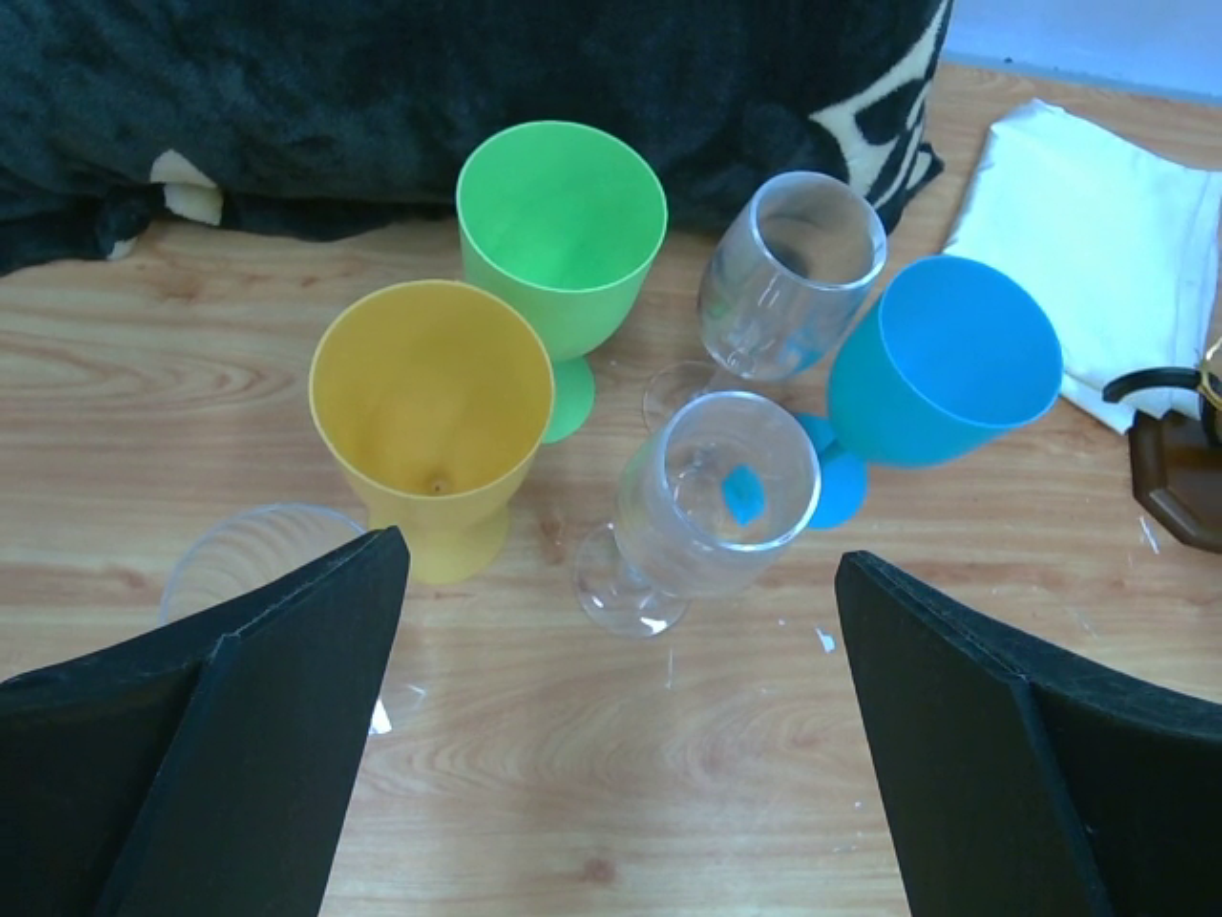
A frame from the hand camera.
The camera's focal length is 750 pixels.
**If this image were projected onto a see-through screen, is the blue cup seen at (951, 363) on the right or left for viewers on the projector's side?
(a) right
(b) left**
(a)

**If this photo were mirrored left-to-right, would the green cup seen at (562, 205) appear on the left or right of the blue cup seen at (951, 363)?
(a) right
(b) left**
(a)

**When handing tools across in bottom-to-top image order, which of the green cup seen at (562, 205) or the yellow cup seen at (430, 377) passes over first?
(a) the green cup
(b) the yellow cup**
(b)

